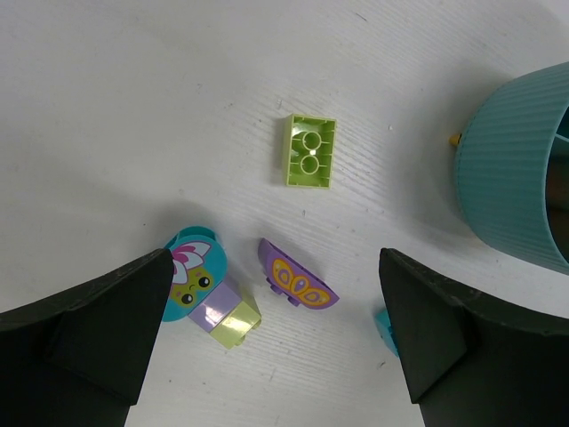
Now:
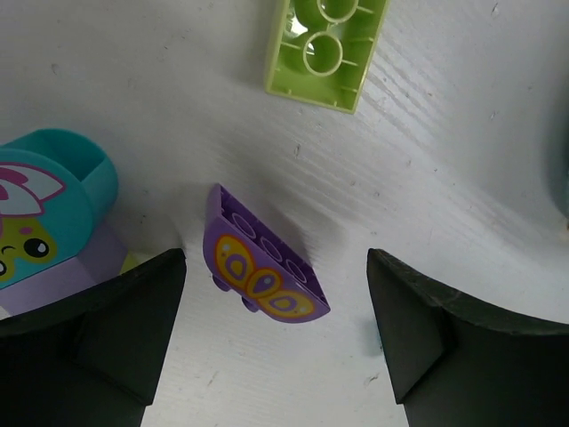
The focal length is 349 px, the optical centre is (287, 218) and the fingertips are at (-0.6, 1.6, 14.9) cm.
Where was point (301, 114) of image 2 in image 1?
[303, 194]
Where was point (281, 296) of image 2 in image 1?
[310, 292]
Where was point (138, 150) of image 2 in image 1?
[223, 226]
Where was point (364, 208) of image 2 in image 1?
[347, 240]
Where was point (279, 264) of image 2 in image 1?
[306, 273]
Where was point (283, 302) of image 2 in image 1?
[312, 295]
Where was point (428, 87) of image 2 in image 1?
[366, 169]
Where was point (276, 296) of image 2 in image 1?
[307, 292]
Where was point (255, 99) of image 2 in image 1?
[279, 190]
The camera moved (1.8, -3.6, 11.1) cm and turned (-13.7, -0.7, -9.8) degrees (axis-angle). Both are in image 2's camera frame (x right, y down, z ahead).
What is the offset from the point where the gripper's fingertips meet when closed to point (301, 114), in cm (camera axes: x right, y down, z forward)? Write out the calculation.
Match in image 1: (303, 194)
Lens distortion: small
Without the rotation = (303, 194) rotated by (13.7, 0.7, 9.8) degrees = (320, 111)
Shift in x = 320 - 301 = 19 px
Pixels from centre = 320 - 287 = 33 px
Depth = (focal length × move right - pixels from centre × move ahead) / shift = (349 × 1.8 - 33 × 11.1) / 19 = (628.2 - 366.3) / 19 = 261.9 / 19 = 13.8 cm
Right of the camera = (x - centre x) × depth / focal length = (301 - 287) × 13.8 / 349 = 0.6 cm
Down from the camera = (y - centre y) × depth / focal length = (114 - 218) × 13.8 / 349 = -4.1 cm
From the fingertips = (right, down, depth) - fingertips = (0.6, -4.1, 13.8) - (-0.6, 1.6, 14.9) = (1.2, -5.7, -1.1) cm
Would the fingertips close on that exact spot? no
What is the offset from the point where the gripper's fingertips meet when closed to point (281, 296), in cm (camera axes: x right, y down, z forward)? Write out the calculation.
Match in image 1: (310, 292)
Lens distortion: small
Without the rotation = (310, 292) rotated by (13.7, 0.7, 9.8) degrees = (308, 211)
Shift in y = 211 - 296 = -85 px
Pixels from centre = 211 - 218 = -7 px
Depth = (focal length × move down - pixels from centre × move ahead) / shift = (349 × (-3.6) - (-7) × 11.1) / (-85) = (-1256.4 - (-77.7)) / (-85) = -1178.7 / (-85) = 13.9 cm
Right of the camera = (x - centre x) × depth / focal length = (281 - 287) × 13.9 / 349 = -0.2 cm
Down from the camera = (y - centre y) × depth / focal length = (296 - 218) × 13.9 / 349 = 3.1 cm
From the fingertips = (right, down, depth) - fingertips = (-0.2, 3.1, 13.9) - (-0.6, 1.6, 14.9) = (0.4, 1.5, -1.0) cm
Would the fingertips close on that exact spot? yes
